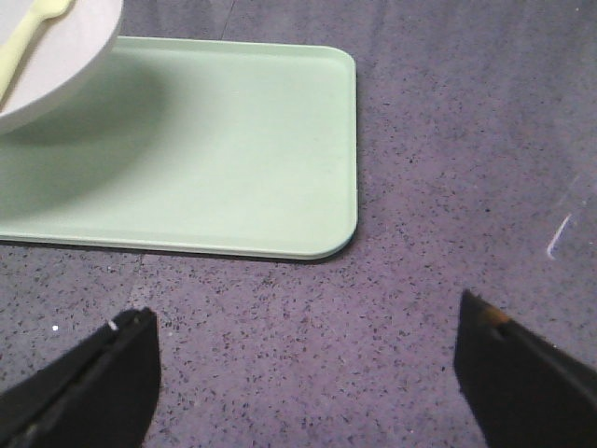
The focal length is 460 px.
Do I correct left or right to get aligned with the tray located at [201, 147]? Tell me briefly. Pretty sure it's left.
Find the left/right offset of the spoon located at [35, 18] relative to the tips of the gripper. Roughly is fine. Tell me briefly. That's 19 cm to the left.
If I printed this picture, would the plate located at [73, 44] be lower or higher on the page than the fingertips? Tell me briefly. In the picture, the plate located at [73, 44] appears higher than the fingertips.
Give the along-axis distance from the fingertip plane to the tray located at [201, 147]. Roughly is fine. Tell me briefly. The tray located at [201, 147] is 27 cm ahead.
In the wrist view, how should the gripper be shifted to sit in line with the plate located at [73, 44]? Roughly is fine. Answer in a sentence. Move 15 cm to the left and 7 cm up to align with the plate located at [73, 44].
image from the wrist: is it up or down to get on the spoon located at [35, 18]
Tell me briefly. Up, in the image.
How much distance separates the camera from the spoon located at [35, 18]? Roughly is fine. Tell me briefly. 32 cm.
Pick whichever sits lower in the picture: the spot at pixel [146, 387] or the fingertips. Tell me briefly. In the picture, the spot at pixel [146, 387] appears lower than the fingertips.
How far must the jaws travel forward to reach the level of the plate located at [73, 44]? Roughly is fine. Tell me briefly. 23 cm ahead.
